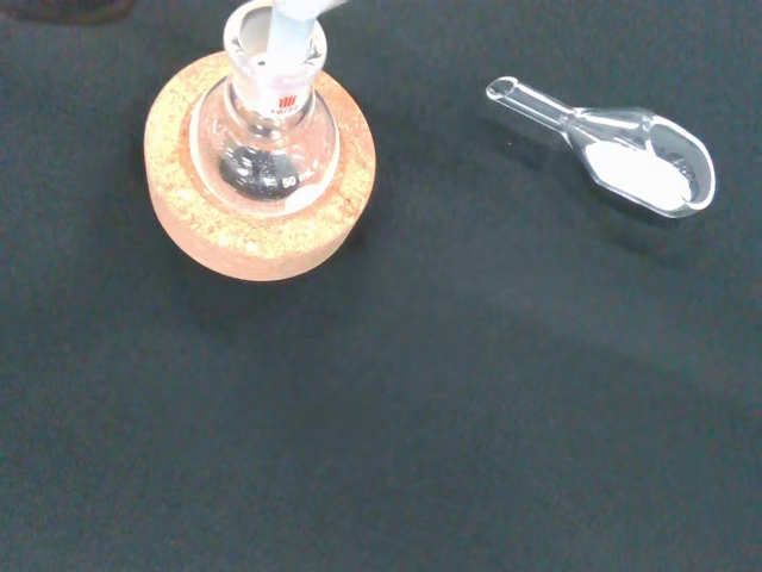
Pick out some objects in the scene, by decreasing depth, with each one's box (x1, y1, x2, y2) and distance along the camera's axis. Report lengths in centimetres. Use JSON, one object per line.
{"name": "white powder", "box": [585, 142, 692, 211], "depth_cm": 31.6}
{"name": "glass weighing funnel", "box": [487, 76, 716, 218], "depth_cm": 31.5}
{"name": "clear glass flask", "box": [189, 0, 339, 217], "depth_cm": 23.0}

